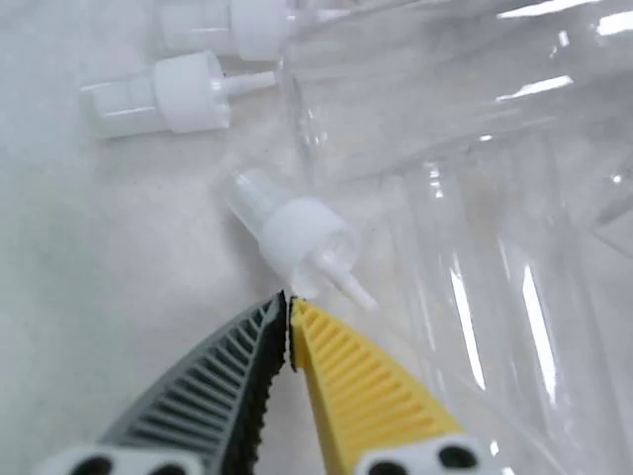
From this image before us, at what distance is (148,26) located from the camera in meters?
0.165

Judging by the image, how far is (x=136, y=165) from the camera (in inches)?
6.34

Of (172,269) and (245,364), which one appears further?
(172,269)

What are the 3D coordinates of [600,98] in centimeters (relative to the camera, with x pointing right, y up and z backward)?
(8.6, 4.3, -13.6)

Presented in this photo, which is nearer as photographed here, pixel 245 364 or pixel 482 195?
pixel 245 364

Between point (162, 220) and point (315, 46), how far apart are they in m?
0.081

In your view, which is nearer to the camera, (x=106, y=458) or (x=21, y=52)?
(x=106, y=458)

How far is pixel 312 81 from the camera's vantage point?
156 mm

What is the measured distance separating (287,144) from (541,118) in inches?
3.22

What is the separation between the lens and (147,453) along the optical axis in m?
0.073

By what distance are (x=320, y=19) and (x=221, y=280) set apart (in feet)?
0.315

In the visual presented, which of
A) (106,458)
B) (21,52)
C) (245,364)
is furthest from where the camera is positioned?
(21,52)

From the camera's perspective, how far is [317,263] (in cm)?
13.6

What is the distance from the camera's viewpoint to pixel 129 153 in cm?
16.2

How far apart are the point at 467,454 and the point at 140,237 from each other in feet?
0.411

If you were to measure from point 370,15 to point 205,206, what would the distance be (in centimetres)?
8.6

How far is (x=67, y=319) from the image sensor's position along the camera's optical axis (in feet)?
0.516

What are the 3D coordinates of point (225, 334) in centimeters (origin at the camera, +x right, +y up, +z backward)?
(-2.3, -2.3, -11.0)

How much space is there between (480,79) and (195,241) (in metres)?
0.108

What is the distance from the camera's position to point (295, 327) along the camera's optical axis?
119mm

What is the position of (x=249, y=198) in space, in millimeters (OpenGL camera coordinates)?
(-23, 14, -150)

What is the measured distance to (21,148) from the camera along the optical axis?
6.67 inches

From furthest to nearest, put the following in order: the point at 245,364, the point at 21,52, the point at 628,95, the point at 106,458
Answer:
the point at 21,52
the point at 628,95
the point at 245,364
the point at 106,458
